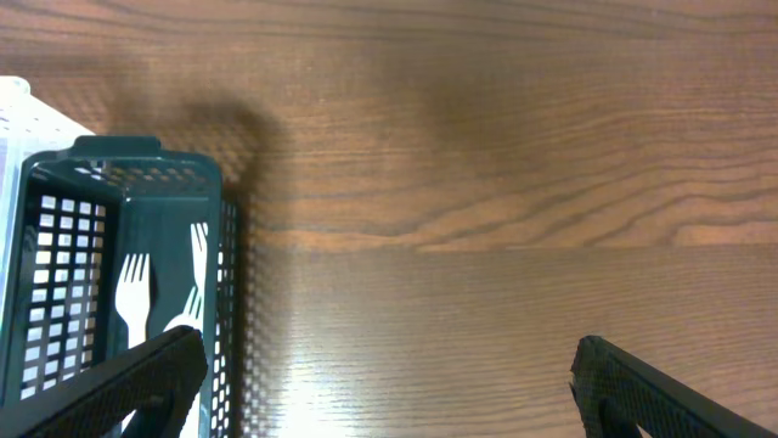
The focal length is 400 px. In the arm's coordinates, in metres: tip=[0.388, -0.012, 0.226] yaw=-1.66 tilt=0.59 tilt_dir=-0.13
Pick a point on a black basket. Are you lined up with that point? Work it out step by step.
Black basket: pixel (117, 195)
Going straight down, the gripper lands at: (378, 303)
Offset right in the image ≈ -0.212 m
Offset up in the image ≈ 0.084 m
Image right, in the arm's axes = (cos(yaw), sin(yaw)) = (cos(-1.66), sin(-1.66)) = (-0.089, -0.996)
Image up, in the arm's axes = (-sin(yaw), cos(yaw)) = (0.996, -0.089)
Move = offset right × image right + offset up × image up = -0.212 × (-0.089, -0.996) + 0.084 × (0.996, -0.089) = (0.103, 0.204) m
Goal = tip + move = (0.388, -0.012) + (0.103, 0.204) = (0.491, 0.192) m
Distance to move = √(0.103² + 0.204²) = 0.229 m
Lined up (within 0.02 m)? 0.229 ≥ 0.02, so no
